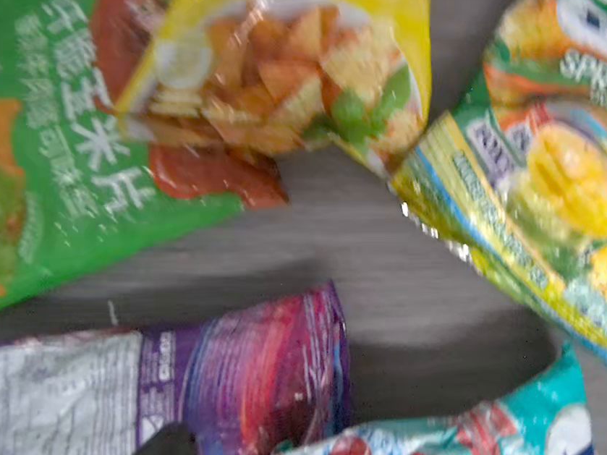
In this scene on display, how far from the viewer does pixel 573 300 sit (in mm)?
197

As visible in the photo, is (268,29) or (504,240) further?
(504,240)

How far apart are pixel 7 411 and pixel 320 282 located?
119 millimetres

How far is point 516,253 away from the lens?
0.20 m

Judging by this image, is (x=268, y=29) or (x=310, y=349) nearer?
(x=268, y=29)

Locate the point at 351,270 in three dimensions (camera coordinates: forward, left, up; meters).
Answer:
(0.225, -0.024, -0.018)

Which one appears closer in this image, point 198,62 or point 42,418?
point 198,62

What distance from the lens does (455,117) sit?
0.20 m

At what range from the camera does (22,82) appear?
201 millimetres

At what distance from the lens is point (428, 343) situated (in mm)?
223

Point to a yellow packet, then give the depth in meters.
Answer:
[291,9], 0.169 meters

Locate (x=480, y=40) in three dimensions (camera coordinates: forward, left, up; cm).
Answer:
(22.7, -9.0, 8.9)

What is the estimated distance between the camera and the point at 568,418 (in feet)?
0.61

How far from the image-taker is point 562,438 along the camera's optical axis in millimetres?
186

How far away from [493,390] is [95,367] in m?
0.17

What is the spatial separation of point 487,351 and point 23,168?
0.20 m

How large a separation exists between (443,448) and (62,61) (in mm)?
200

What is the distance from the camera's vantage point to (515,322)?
0.22 metres
